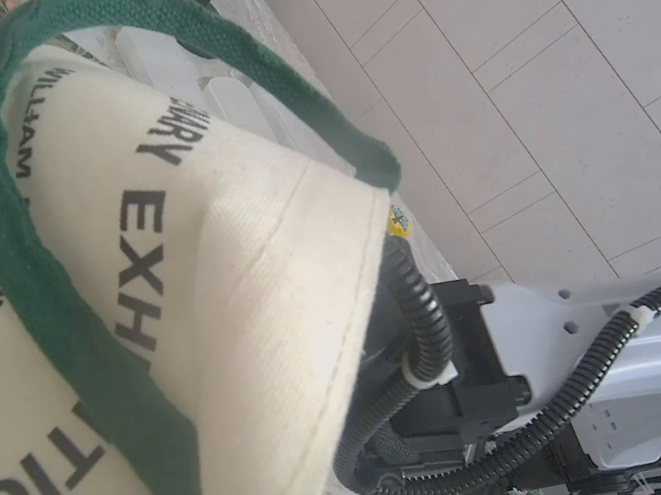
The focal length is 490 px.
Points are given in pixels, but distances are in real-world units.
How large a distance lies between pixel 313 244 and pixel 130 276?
0.04m

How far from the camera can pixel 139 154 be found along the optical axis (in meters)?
0.11

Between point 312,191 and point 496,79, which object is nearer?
point 312,191

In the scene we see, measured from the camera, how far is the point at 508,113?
81.1 cm

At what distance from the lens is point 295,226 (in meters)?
0.10

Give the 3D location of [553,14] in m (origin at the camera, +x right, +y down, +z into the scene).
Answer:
(0.287, -0.296, 0.754)

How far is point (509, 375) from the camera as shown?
245 mm

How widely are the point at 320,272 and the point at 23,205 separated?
7.4 centimetres

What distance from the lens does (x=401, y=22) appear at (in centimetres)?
81.7

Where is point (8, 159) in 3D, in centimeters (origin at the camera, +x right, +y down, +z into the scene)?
(-8.1, -2.1, 10.8)

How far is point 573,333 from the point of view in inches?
10.22

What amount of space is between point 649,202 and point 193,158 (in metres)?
0.82

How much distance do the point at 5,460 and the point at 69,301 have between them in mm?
33

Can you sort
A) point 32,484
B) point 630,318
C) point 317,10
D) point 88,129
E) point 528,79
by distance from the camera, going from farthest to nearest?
point 317,10 > point 528,79 > point 630,318 > point 88,129 > point 32,484

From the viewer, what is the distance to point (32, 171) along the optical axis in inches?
4.24

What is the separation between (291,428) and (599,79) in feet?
2.65

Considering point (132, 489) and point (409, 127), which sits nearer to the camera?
point (132, 489)

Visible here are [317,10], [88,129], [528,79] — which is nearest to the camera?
[88,129]

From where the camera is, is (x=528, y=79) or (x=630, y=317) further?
(x=528, y=79)

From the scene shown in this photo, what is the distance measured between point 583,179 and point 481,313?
0.63 meters

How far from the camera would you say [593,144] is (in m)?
0.79

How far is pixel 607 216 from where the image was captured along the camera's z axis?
81.5 cm

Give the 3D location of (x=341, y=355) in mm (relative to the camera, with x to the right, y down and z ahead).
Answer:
(1, 17, 83)
